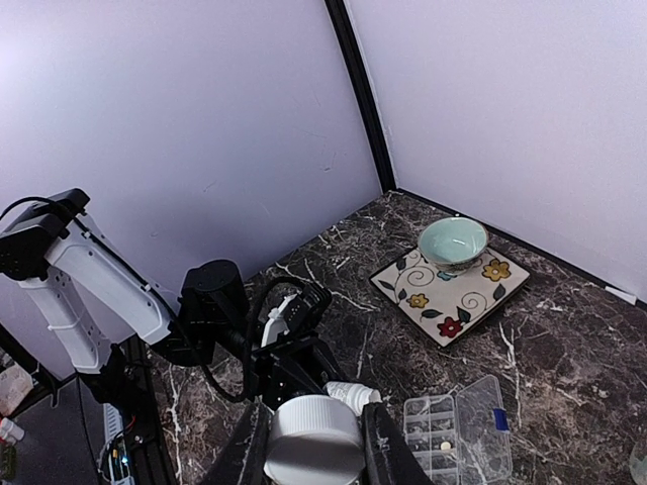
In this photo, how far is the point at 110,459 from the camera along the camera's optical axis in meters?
0.45

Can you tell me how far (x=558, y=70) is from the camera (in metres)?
0.36

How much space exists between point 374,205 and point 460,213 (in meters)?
0.21

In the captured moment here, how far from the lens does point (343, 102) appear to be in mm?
773

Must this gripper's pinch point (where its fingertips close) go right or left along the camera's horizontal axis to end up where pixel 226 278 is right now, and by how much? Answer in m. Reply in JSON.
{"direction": "left", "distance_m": 0.098}

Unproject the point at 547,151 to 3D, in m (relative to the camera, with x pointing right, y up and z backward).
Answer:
(0.368, 0.146, -0.449)

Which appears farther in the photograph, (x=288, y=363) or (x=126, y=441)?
(x=126, y=441)

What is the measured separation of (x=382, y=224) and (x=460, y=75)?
0.36 meters

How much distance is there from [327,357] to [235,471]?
0.32 metres

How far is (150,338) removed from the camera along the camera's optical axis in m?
0.39

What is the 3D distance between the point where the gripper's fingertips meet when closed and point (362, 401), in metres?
0.23

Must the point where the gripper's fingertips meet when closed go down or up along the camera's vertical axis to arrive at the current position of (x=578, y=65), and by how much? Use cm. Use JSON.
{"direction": "up", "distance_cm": 29.0}

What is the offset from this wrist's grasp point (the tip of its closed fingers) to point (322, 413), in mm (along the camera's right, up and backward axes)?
(2, 9, 14)

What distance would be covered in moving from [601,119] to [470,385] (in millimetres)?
407

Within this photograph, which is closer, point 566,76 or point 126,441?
point 566,76

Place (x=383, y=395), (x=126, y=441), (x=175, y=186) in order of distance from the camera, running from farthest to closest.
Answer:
(x=175, y=186) > (x=126, y=441) > (x=383, y=395)

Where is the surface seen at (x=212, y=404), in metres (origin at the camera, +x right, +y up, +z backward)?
(-0.166, -0.264, -0.510)

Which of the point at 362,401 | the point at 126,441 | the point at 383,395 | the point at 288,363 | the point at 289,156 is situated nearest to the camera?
the point at 362,401

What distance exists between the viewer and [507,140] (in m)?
0.51

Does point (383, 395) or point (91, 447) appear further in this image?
point (91, 447)

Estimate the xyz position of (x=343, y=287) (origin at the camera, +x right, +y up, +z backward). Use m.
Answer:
(0.054, -0.082, -0.641)

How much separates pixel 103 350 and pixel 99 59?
511 mm

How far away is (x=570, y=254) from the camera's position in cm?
49.2

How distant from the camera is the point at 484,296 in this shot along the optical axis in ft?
1.63

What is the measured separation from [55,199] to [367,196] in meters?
0.74

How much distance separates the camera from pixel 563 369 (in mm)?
361

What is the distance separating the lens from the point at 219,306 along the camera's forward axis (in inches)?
14.72
